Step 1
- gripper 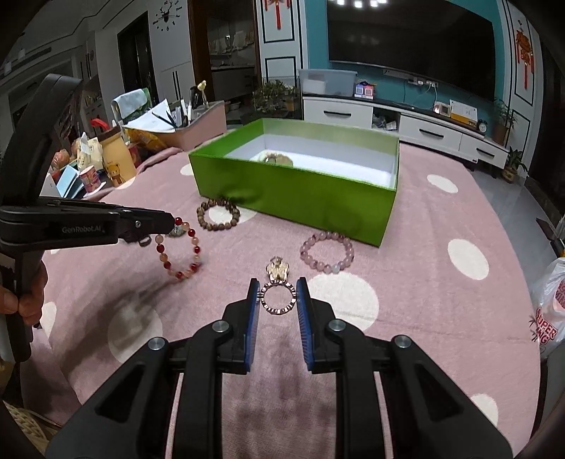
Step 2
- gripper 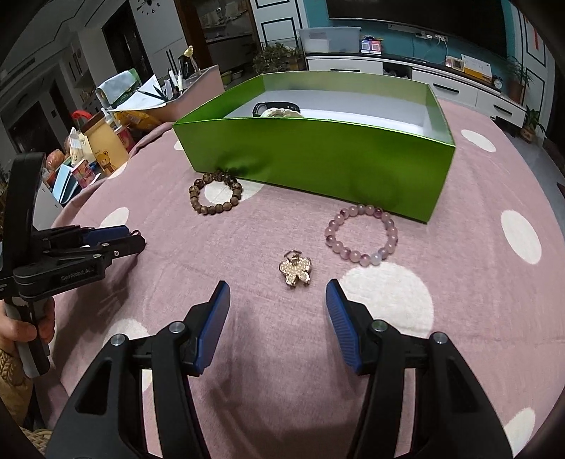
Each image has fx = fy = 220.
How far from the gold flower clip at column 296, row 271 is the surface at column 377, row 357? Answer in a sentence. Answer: I'd say 83mm.
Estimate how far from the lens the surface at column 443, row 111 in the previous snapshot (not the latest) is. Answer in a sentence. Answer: It's roughly 1331mm from the lens.
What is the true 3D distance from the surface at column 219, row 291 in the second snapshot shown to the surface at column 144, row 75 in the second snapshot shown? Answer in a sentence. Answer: I'd say 4194mm.
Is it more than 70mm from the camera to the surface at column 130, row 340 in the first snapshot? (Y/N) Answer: Y
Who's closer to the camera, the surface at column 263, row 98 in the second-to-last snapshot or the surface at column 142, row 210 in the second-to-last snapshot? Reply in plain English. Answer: Closer: the surface at column 142, row 210 in the second-to-last snapshot
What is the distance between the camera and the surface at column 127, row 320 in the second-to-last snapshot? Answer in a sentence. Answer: The surface at column 127, row 320 in the second-to-last snapshot sits about 167mm away.
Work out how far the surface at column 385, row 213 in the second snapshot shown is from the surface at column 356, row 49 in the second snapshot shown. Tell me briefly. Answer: Around 1769mm, point to point.
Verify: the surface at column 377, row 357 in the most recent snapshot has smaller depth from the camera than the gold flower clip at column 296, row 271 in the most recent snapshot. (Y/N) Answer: Y
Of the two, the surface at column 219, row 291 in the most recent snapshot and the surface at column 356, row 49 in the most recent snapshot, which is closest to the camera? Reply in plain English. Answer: The surface at column 219, row 291 in the most recent snapshot, I think.
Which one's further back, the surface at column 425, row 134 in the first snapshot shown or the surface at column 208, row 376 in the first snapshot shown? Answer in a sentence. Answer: My answer is the surface at column 425, row 134 in the first snapshot shown.
